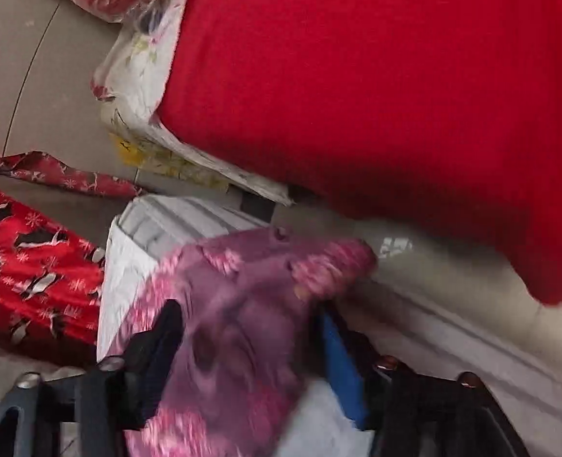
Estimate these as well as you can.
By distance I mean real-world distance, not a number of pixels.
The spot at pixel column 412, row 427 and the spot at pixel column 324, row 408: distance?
about 1.8 inches
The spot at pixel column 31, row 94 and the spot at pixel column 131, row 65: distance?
about 11.0 inches
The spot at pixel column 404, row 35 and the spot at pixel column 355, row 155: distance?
about 2.3 inches
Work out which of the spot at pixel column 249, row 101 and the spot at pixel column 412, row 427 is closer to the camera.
the spot at pixel column 412, row 427
